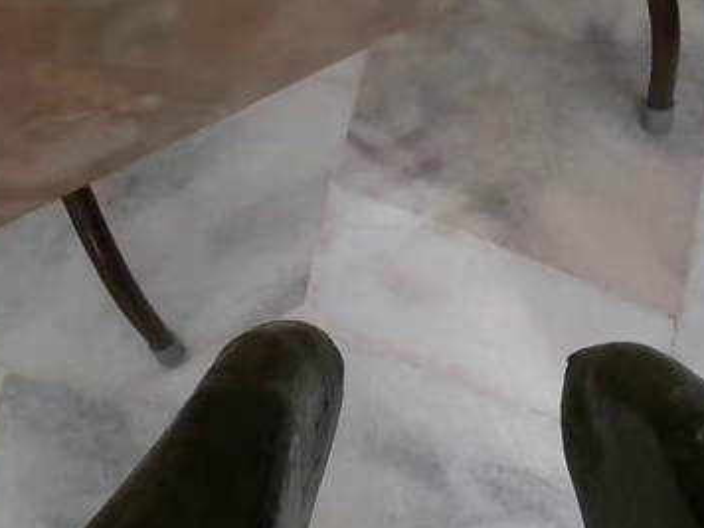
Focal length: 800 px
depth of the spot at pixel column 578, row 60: 72.7 centimetres
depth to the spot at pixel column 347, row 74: 74.4 centimetres
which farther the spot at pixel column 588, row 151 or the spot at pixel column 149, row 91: the spot at pixel column 588, row 151
